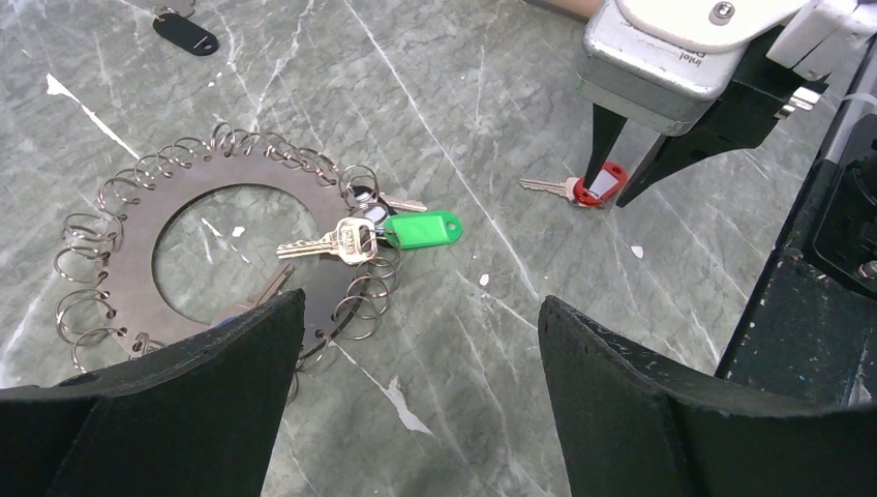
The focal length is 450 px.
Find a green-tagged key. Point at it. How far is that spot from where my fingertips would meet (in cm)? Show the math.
Where the fingertips would meet: at (419, 303), depth ≈ 14.9 cm
Green-tagged key: at (419, 229), depth ≈ 26.2 cm
Ahead = object depth - fingertip depth = 26.2 - 14.9 = 11.3 cm
Right of the fingertips ≈ -0.4 cm
Down from the fingertips ≈ -3.0 cm
Total distance = sqrt(ahead^2 + right^2 + down^2) = sqrt(11.3^2 + (-0.4)^2 + (-3.0)^2) = 11.7 cm
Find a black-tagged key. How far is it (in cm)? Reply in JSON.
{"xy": [187, 34], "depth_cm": 31.7}
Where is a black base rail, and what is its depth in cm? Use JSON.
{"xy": [796, 312], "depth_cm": 28.1}
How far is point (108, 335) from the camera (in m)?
0.213
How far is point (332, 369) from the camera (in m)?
0.222
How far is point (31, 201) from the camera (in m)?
0.241
